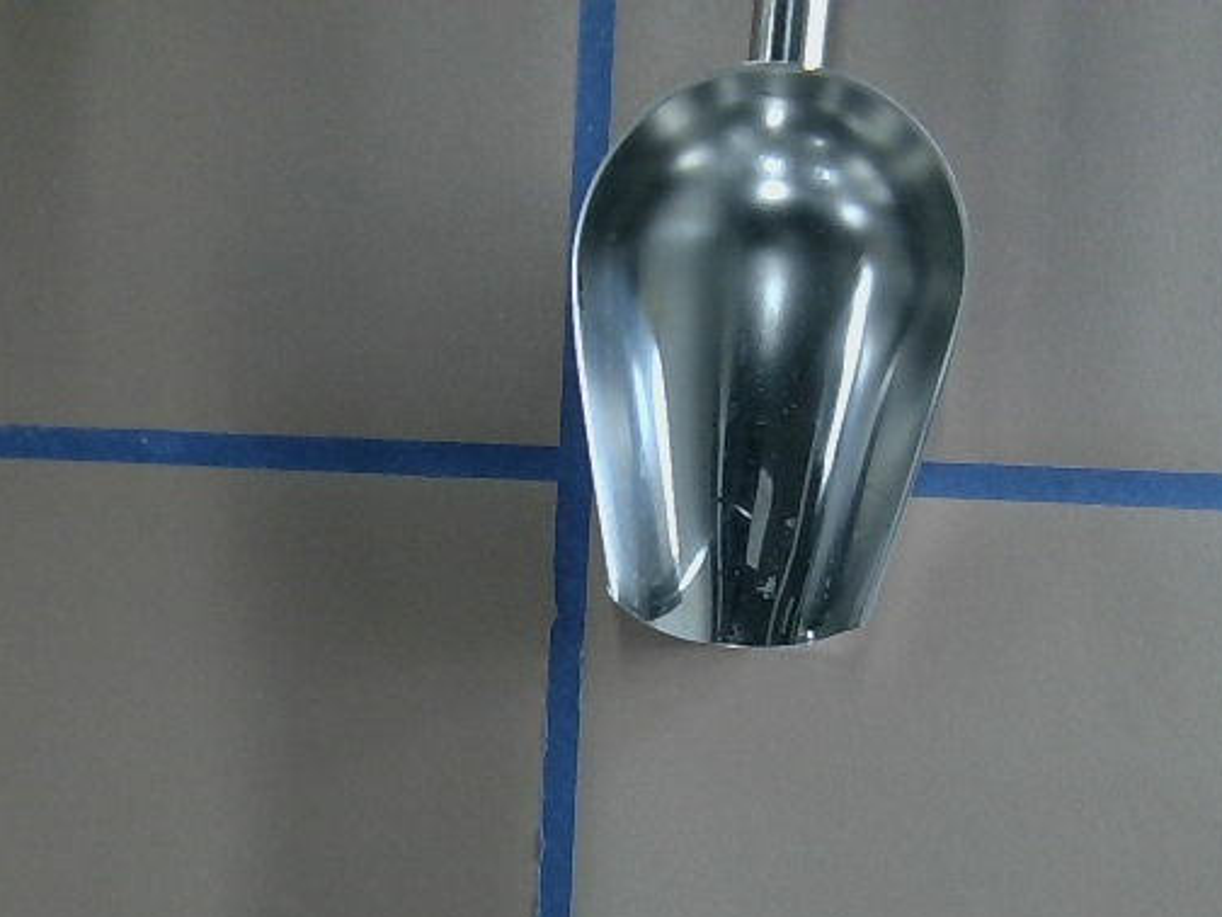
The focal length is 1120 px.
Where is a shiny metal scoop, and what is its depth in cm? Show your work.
Pixel: (767, 255)
Edges: (575, 322), (954, 322)
Span in pixels = 954 − 575 = 379 px
Actual span ≈ 9.5 cm
Distance from the camera = focal length × actual span / span in pixels = 1120 × 9.5 / 379 = 28.1 cm
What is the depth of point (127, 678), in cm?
33.2
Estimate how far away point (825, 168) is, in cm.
27.2
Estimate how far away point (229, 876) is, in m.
0.332
